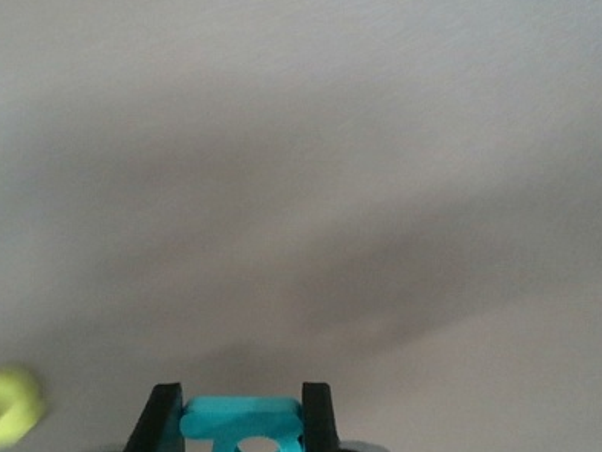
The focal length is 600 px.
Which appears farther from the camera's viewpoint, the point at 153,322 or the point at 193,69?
the point at 153,322

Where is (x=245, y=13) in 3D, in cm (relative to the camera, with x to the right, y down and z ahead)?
(-1.8, -6.8, 18.5)

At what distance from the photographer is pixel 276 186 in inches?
7.90

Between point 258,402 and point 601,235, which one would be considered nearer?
point 258,402

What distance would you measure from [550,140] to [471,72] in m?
0.04

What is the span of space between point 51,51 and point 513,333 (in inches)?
7.36

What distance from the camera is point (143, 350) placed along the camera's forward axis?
0.21 meters

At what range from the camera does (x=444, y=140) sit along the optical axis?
0.653ft

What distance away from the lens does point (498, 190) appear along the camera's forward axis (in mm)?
205

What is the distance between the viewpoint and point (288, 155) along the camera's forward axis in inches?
7.80

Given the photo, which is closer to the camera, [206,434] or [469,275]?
[206,434]

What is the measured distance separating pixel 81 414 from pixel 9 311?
47 millimetres

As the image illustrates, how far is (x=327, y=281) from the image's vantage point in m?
0.21

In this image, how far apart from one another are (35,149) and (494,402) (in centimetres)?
18.7

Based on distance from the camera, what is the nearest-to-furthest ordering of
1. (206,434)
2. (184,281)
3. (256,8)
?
(206,434) < (256,8) < (184,281)

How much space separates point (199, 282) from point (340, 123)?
74 mm

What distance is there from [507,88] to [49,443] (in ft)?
0.68

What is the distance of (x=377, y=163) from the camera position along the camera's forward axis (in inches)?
7.88

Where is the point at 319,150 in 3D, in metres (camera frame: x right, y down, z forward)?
(0.006, -0.025, 0.198)

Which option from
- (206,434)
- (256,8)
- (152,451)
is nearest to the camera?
(152,451)

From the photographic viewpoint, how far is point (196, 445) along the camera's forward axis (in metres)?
0.23

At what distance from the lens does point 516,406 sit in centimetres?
22.8

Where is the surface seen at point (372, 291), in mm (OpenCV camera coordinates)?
(25, 23, 213)
